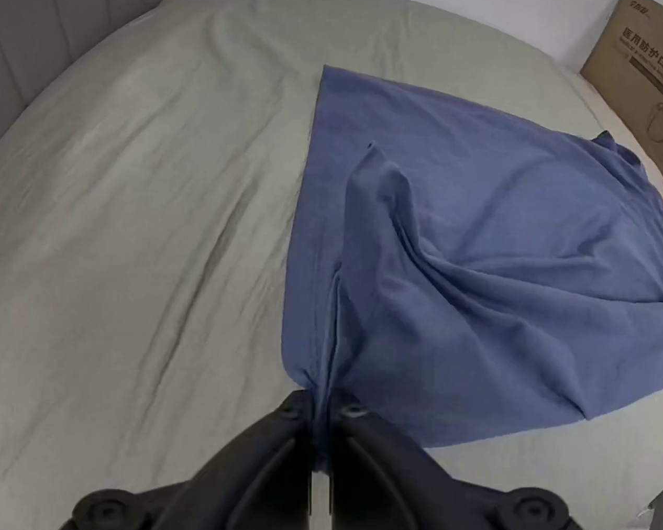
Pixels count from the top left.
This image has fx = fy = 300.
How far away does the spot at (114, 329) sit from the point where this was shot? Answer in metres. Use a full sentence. By my estimate, the spot at (114, 329) is 0.144 metres from the camera.
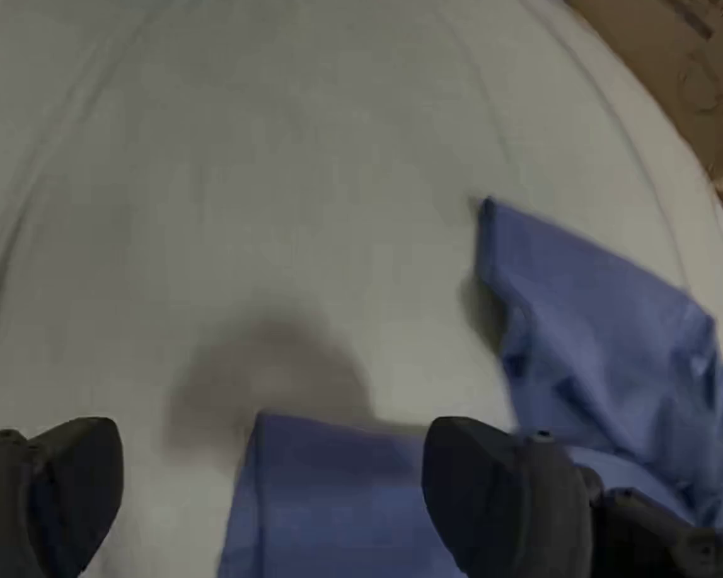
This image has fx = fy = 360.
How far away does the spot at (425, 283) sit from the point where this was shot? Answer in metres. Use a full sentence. By my estimate, the spot at (425, 283) is 0.160 metres from the camera.
